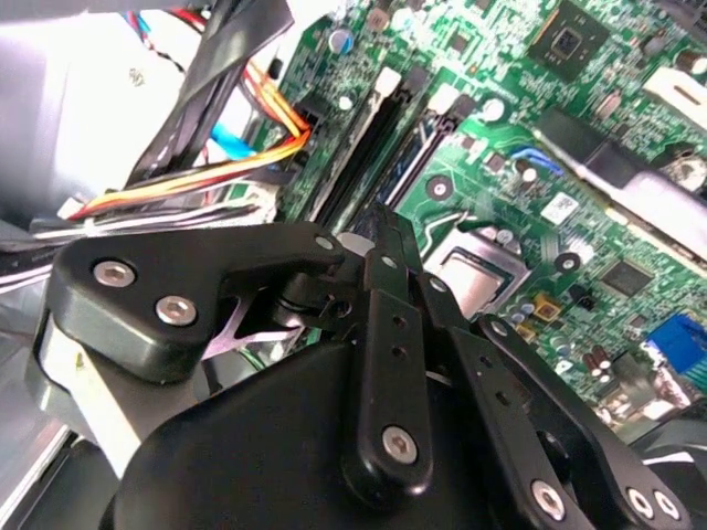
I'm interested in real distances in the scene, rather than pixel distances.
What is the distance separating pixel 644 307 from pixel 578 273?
4.4cm

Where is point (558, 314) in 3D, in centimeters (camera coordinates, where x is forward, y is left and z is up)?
(22.6, -10.7, -2.7)

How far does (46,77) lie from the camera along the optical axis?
0.639 ft

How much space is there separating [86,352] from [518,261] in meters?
0.182

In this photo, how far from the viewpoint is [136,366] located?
0.233 feet

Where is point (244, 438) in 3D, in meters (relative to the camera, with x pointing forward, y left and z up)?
(0.063, 0.015, -0.026)

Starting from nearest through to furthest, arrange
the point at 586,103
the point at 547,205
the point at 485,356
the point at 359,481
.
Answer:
the point at 359,481 < the point at 485,356 < the point at 586,103 < the point at 547,205

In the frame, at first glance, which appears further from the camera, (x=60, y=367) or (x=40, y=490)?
(x=40, y=490)

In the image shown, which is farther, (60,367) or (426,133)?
(426,133)

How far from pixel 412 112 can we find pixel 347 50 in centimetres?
3.4

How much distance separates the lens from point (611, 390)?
24.7cm

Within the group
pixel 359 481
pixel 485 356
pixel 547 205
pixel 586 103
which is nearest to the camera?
pixel 359 481

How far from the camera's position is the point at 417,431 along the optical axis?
0.227 ft

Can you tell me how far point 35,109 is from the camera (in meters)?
0.202

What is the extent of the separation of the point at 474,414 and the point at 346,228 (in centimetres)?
13.2

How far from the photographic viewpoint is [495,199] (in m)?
0.195

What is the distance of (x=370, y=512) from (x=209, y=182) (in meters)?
0.116

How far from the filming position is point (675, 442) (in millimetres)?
188

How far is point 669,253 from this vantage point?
0.404 feet

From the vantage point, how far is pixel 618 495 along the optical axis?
81mm

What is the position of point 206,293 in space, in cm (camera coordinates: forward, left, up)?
(8.2, 2.7, -0.6)

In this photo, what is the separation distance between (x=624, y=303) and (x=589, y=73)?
0.118 metres
